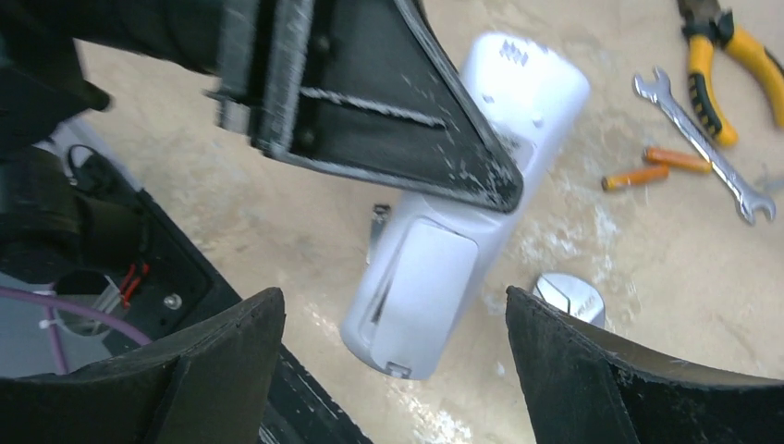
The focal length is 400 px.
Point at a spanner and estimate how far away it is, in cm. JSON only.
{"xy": [655, 92], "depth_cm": 30.0}
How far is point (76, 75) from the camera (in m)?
0.170
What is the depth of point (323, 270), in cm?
33.7
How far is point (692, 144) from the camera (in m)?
0.292
